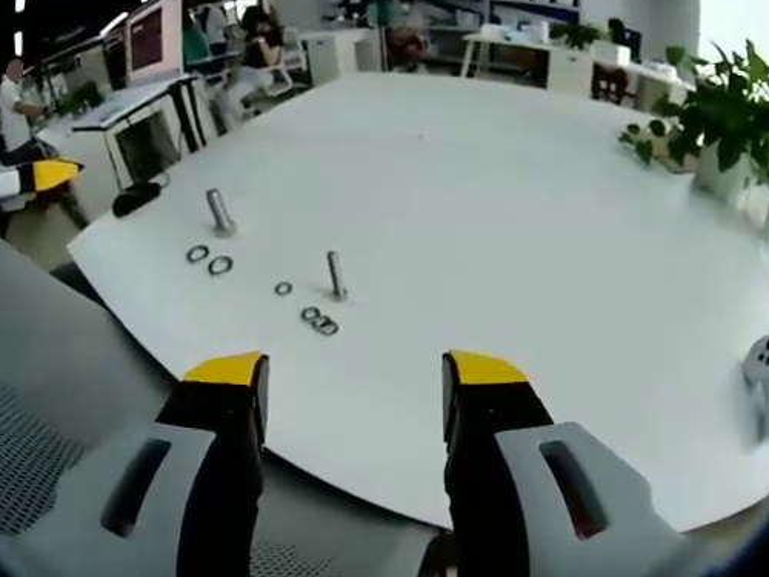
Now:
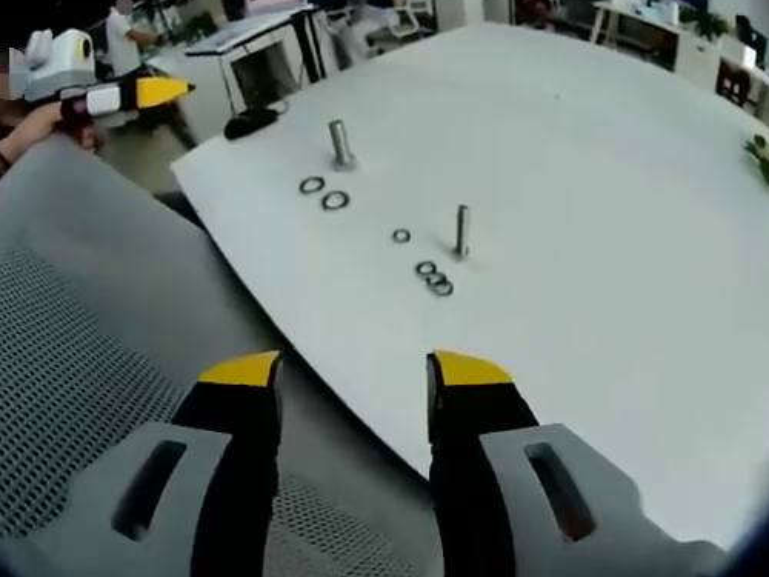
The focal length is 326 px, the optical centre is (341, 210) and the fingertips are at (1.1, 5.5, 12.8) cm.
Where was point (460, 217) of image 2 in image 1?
[331, 263]
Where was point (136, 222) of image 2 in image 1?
[44, 303]
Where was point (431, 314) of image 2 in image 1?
[321, 353]
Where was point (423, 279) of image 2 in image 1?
[309, 324]
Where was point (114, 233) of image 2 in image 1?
[27, 313]
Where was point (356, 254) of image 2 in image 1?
[244, 311]
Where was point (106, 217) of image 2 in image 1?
[18, 298]
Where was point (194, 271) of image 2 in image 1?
[101, 347]
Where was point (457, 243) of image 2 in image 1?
[334, 287]
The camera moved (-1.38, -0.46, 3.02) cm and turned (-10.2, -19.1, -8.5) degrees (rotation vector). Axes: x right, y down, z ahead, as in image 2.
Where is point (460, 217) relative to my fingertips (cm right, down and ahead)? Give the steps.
Match in image 1: (331, 263)
Lens distortion: too large to triangulate
Estimated depth: about 25.6 cm
Right of the camera: about 9.8 cm
Down from the camera: about 0.6 cm
Offset = (right, down, depth) - fingertips = (9.8, 0.6, 25.6) - (1.1, 5.5, 12.8) = (8.7, -4.9, 12.8) cm
Between the fingers? no
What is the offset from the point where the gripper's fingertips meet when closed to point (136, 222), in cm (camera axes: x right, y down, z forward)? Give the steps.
Match in image 1: (44, 303)
Lens distortion: too large to triangulate
Estimated depth: about 27.6 cm
Right of the camera: about -20.3 cm
Down from the camera: about 1.1 cm
Offset = (right, down, depth) - fingertips = (-20.3, 1.1, 27.6) - (1.1, 5.5, 12.8) = (-21.4, -4.4, 14.8) cm
Between the fingers? no
